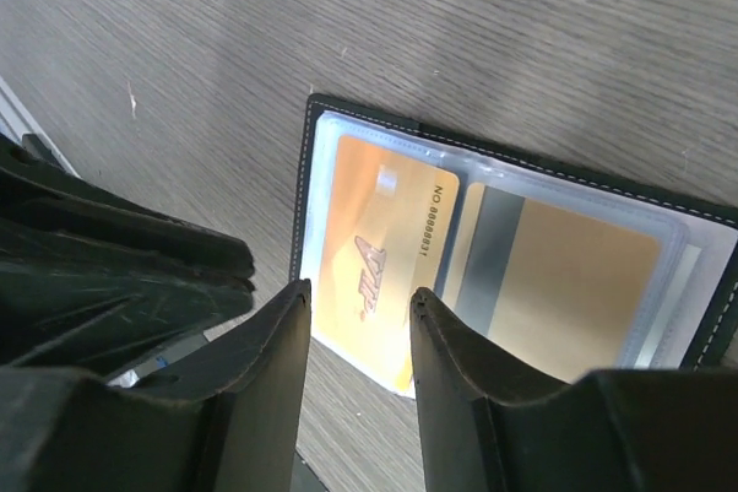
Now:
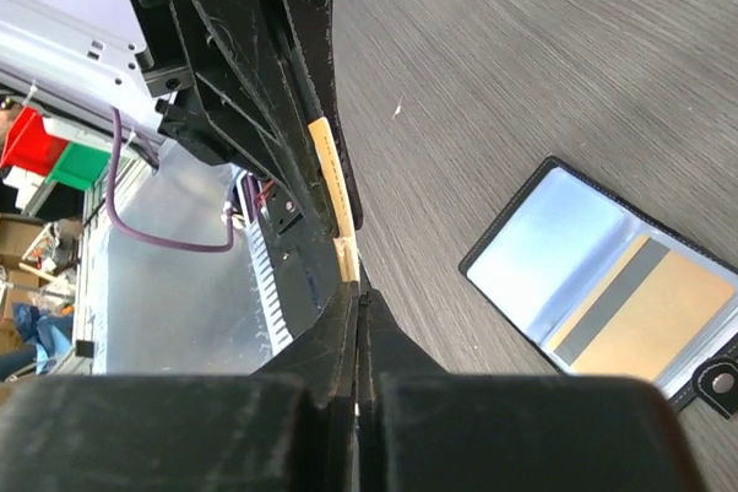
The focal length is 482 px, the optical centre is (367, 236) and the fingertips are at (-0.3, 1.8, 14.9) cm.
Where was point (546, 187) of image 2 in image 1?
[322, 151]
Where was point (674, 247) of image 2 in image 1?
[531, 192]
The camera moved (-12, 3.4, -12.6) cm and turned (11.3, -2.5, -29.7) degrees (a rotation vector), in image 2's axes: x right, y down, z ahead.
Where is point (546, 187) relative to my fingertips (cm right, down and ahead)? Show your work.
Match in image 1: (322, 151)
Lens distortion: small
With the camera's turn undone = (322, 151) rotated by (-11.3, 2.5, 29.7) degrees = (366, 237)
Parallax in x = 366 - 546 = -180 px
Pixels from centre = 366 - 367 = -1 px
Depth = (focal length * move right - pixels from centre * move ahead) / parallax = (482 * (-12) - (-1) * (-12.6)) / (-180) = (-5784 - 12.6) / (-180) = -5796.6 / (-180) = 32.2 cm
Right of the camera = (x - centre x) * depth / focal length = (546 - 367) * 32.2 / 482 = 12.0 cm
Down from the camera = (y - centre y) * depth / focal length = (187 - 236) * 32.2 / 482 = -3.3 cm
From the fingertips = (right, down, depth) - fingertips = (12.0, -3.3, 32.2) - (-0.3, 1.8, 14.9) = (12.3, -5.1, 17.3) cm
Between the fingers? no
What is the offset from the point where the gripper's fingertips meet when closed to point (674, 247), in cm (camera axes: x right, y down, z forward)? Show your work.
Match in image 1: (531, 192)
Lens distortion: small
With the camera's turn undone = (531, 192) rotated by (-11.3, 2.5, 29.7) degrees = (533, 379)
Parallax in x = 533 - 674 = -141 px
Pixels from centre = 533 - 367 = 166 px
Depth = (focal length * move right - pixels from centre * move ahead) / parallax = (482 * (-12) - 166 * (-12.6)) / (-141) = (-5784 - (-2091.6)) / (-141) = -3692.4 / (-141) = 26.2 cm
Right of the camera ~ 16.9 cm
Down from the camera ~ 0.6 cm
From the fingertips = (right, down, depth) - fingertips = (16.9, 0.6, 26.2) - (-0.3, 1.8, 14.9) = (17.2, -1.2, 11.3) cm
Between the fingers? no
